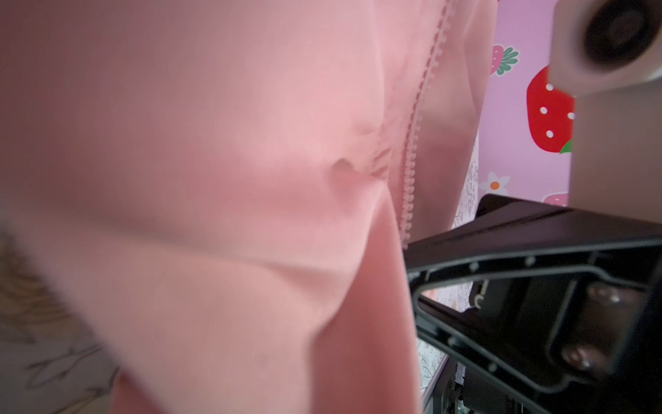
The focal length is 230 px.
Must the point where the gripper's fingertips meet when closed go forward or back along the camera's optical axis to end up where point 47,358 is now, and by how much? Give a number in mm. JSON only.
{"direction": "back", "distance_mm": 43}

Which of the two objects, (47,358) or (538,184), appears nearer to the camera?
(47,358)

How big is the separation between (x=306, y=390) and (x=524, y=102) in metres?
0.715

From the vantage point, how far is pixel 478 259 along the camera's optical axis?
0.235 ft

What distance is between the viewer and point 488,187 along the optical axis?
1.872 ft

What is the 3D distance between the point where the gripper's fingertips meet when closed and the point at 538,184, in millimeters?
649

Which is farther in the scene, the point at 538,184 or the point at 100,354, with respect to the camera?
the point at 538,184

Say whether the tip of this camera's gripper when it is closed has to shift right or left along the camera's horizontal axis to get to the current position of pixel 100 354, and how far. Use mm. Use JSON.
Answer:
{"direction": "left", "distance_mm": 54}

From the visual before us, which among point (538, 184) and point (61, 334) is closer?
point (61, 334)

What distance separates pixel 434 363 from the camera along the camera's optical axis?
28.3 cm

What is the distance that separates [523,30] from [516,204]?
69.0cm

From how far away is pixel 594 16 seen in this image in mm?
77

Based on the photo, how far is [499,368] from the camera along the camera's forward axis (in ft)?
0.264

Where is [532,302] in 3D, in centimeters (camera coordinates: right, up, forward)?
(7.5, -2.8, 8.2)

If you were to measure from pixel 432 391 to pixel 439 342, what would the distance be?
0.277 m

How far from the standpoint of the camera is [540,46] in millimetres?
507

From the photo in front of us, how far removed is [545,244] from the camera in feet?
0.228

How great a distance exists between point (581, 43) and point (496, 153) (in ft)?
1.926

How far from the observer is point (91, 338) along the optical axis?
0.184ft

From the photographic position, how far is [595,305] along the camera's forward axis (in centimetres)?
7.3

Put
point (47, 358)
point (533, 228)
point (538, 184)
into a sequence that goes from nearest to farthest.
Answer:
point (47, 358) → point (533, 228) → point (538, 184)

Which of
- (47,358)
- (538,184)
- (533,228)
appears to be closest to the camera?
(47,358)

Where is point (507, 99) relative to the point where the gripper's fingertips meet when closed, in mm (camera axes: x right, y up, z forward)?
(438, 310, 450)

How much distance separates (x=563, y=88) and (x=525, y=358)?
9.7cm

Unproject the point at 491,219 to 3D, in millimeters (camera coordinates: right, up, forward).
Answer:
(66, -1, 90)

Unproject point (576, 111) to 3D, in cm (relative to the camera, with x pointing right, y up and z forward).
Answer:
(9.9, 3.9, 9.0)

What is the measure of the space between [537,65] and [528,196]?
0.267 meters
